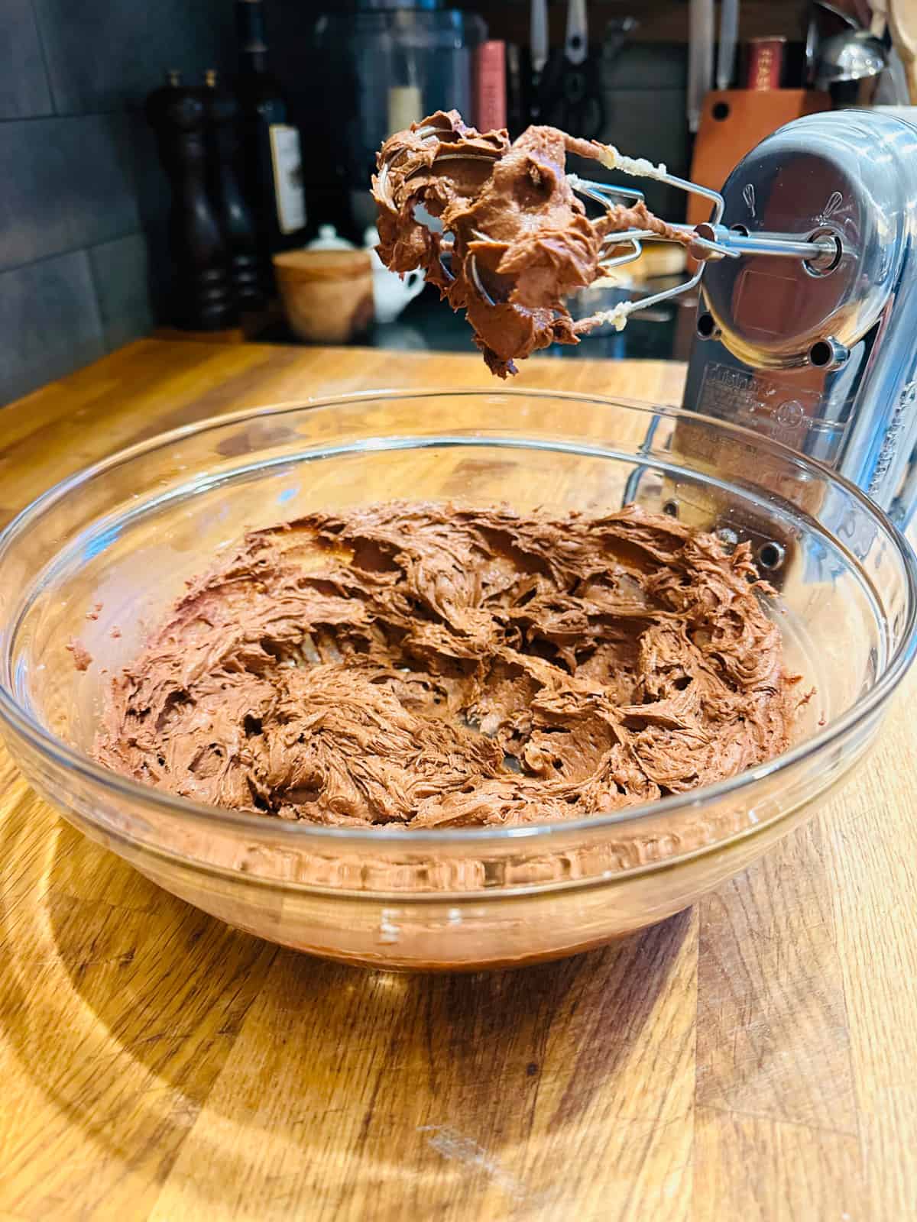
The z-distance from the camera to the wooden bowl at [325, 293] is 134 cm.
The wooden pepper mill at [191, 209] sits 135 cm from the camera.
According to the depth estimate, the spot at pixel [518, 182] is 74 cm from the camera.
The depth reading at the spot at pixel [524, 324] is 75 cm.
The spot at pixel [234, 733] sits 79 cm from the camera.
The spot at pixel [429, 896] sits 64 cm from the camera.
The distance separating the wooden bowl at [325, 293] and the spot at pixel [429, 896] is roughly 87 cm.
